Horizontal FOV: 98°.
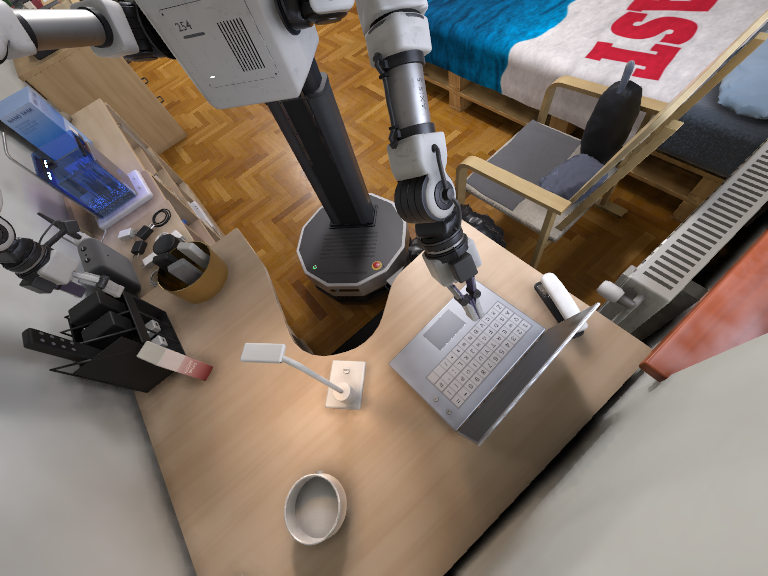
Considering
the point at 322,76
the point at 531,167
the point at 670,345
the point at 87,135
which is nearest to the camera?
the point at 670,345

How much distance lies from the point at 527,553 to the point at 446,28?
90.76 inches

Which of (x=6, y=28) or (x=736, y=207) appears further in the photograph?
(x=736, y=207)

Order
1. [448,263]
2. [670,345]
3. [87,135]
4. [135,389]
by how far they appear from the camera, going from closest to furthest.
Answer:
[448,263] → [670,345] → [135,389] → [87,135]

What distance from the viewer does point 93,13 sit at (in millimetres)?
702

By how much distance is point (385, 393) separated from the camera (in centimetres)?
75.2

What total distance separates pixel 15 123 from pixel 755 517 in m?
2.23

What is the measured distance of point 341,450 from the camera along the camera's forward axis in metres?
0.71

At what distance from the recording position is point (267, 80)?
2.714ft

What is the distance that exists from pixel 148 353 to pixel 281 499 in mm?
433

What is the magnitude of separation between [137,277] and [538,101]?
1950mm

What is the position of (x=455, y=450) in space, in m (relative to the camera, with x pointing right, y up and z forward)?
(0.144, -0.328, 0.670)

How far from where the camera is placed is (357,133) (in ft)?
7.81

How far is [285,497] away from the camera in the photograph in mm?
696

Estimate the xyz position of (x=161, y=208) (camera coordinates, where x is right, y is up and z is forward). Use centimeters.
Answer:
(-87.2, 31.2, 130.3)

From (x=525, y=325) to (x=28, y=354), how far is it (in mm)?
1085

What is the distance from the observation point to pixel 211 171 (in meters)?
2.54

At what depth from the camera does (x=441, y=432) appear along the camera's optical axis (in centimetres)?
69.1

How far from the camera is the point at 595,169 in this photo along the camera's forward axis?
4.255 feet

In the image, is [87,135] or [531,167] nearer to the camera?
[531,167]

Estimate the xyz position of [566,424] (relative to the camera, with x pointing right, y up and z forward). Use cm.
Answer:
(35.8, -26.7, 65.1)

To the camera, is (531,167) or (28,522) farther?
(531,167)

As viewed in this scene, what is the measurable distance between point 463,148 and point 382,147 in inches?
21.31
